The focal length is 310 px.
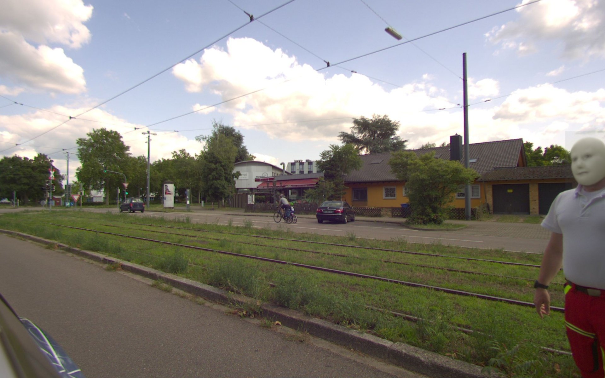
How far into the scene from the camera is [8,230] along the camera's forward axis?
45.0 feet

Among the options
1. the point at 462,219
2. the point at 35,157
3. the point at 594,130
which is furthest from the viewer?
the point at 35,157

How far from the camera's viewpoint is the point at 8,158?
75724 mm

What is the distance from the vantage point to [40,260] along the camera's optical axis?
737 centimetres

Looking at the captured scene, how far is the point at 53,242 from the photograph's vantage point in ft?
30.1

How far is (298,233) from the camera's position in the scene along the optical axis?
14.1 m

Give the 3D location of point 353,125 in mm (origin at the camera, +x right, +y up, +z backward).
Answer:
(11654, 12862, -66447)

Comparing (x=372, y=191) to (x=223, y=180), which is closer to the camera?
(x=372, y=191)

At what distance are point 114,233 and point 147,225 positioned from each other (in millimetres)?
4491

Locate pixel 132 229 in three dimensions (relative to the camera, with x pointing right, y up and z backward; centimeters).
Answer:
(-835, -205, -1589)

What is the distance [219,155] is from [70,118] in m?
32.0

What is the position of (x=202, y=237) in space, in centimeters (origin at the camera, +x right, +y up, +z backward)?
(-371, -187, -1219)

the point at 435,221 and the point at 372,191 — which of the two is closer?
the point at 435,221

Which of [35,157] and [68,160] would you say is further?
[35,157]

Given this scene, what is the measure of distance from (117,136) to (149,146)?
131ft

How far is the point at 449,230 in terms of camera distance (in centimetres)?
1543

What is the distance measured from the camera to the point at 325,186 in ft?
98.3

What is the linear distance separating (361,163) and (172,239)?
26.4 meters

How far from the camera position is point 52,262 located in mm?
7126

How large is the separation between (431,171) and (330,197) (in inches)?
596

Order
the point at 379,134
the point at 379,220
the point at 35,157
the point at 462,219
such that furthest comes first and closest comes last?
the point at 35,157 → the point at 379,134 → the point at 379,220 → the point at 462,219

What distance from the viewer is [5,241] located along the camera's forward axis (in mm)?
10979

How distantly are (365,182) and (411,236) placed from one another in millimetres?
20959
